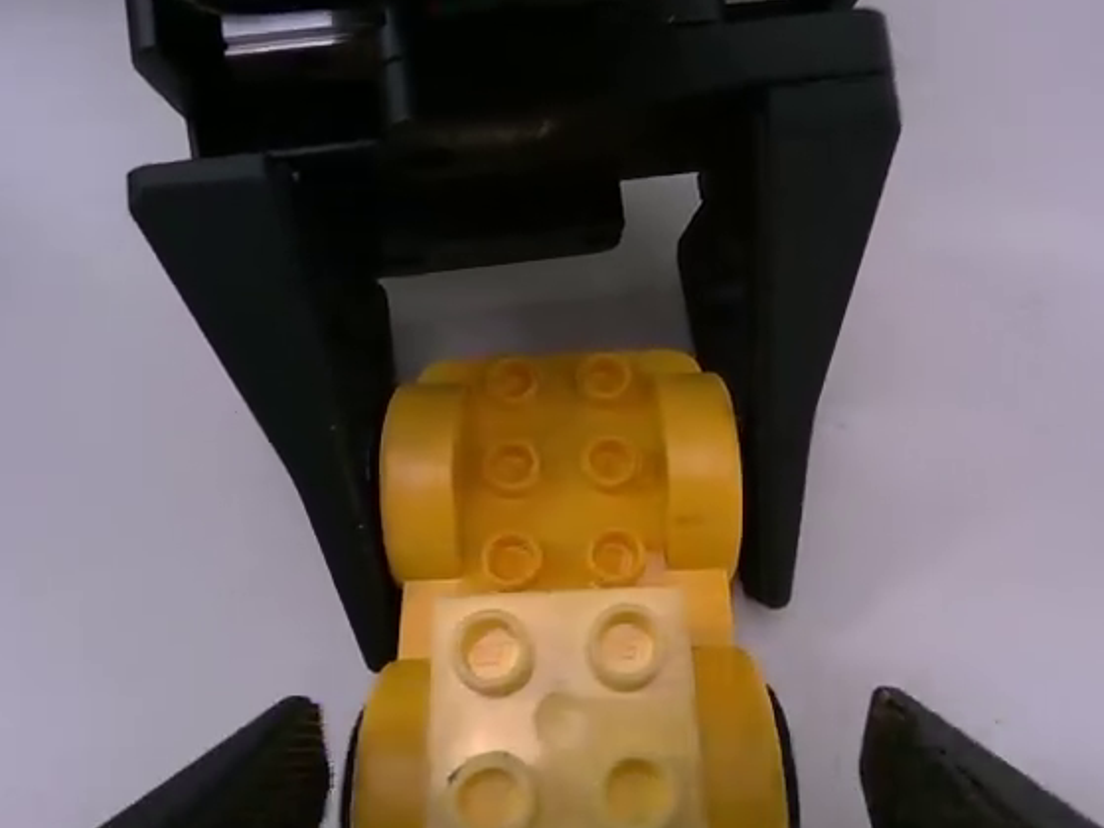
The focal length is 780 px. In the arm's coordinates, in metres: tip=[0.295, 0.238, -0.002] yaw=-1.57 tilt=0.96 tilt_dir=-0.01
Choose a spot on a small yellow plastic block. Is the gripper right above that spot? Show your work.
Small yellow plastic block: at (565, 767)
Where the gripper would land: (592, 736)
Error right in the picture ~ -0.003 m
Error up in the picture ~ -0.004 m
Picture right, in the arm's axes = (cos(yaw), sin(yaw)) = (cos(-1.57), sin(-1.57)) = (0.001, -1.000)
Picture up, in the arm's axes = (-sin(yaw), cos(yaw)) = (1.000, 0.001)
Move = error right * picture right + error up * picture up = -0.003 * (0.001, -1.000) + (-0.004) * (1.000, 0.001) = (-0.004, 0.003) m
New position = tip + move = (0.295, 0.238) + (-0.004, 0.003) = (0.291, 0.241) m
Length of the move = sqrt((-0.004)**2 + 0.003**2) = 0.005 m
Lined up (within 0.02 m)? 0.005 < 0.02, so yes
